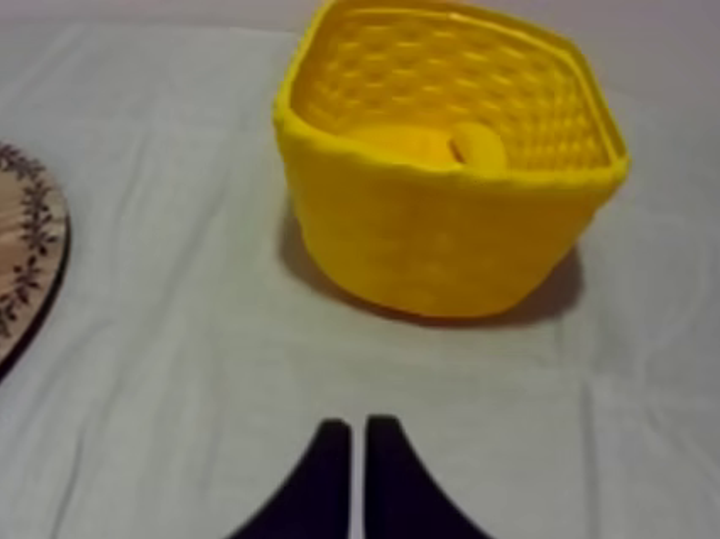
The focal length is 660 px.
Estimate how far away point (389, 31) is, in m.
0.430
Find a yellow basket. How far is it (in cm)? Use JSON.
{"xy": [453, 137], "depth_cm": 48.1}
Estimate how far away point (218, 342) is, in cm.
33.3
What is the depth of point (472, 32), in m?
0.435
